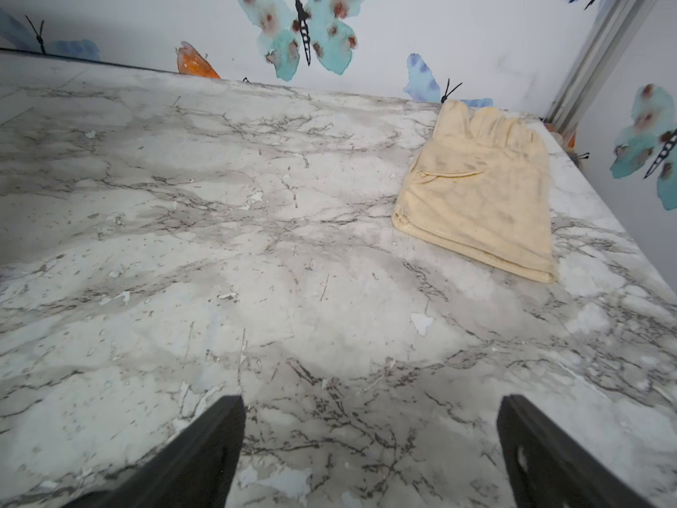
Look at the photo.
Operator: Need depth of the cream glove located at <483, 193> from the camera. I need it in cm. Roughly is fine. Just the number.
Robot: 25
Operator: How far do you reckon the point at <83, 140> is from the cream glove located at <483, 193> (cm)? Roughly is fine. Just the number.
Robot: 37
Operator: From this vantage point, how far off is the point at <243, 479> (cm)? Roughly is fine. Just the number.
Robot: 13
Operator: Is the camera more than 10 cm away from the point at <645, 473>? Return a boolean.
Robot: true
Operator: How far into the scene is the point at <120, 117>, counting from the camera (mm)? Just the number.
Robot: 311
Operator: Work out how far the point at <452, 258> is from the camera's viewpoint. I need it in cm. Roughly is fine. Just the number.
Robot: 22
